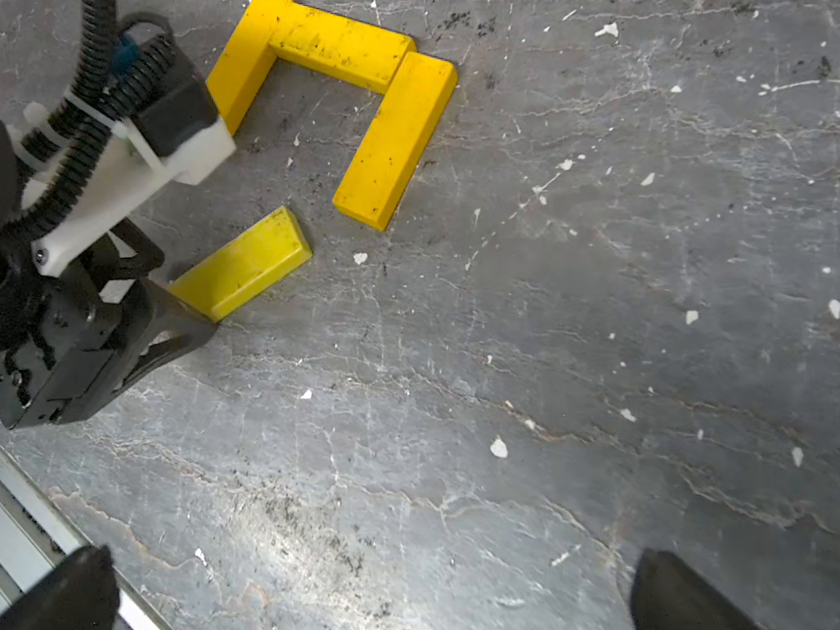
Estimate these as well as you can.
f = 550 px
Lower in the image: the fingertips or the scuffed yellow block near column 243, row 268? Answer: the fingertips
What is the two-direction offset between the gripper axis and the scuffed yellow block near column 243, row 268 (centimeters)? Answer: 7.8 to the left, 5.1 down
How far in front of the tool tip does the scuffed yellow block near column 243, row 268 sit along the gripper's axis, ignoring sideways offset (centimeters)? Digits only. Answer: 20.6
